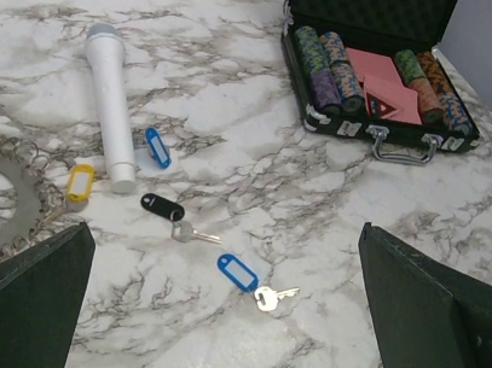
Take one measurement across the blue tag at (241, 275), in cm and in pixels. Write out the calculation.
Physical size: about 4.8 cm
Edge pixels: (221, 255), (254, 288)
Size in the image = sqrt((254 - 221)^2 + (288 - 255)^2) = 47 px
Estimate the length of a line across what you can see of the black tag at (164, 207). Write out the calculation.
Physical size: about 4.7 cm
Edge pixels: (141, 198), (183, 215)
Size in the image = sqrt((183 - 141)^2 + (215 - 198)^2) = 45 px
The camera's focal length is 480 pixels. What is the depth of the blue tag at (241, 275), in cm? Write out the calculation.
Distance = focal length * physical size / size in the image = 480 * 4.8 / 47 = 49.0 cm
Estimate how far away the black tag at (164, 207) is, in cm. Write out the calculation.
Distance = focal length * physical size / size in the image = 480 * 4.7 / 45 = 50.1 cm
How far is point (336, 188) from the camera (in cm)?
60.8
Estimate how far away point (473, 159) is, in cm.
75.0
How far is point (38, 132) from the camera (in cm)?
51.1
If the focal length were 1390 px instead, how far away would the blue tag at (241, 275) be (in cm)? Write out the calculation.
Distance = focal length * physical size / size in the image = 1390 * 4.8 / 47 = 142.0 cm
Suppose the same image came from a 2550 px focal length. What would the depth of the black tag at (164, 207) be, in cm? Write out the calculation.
Distance = focal length * physical size / size in the image = 2550 * 4.7 / 45 = 266.3 cm
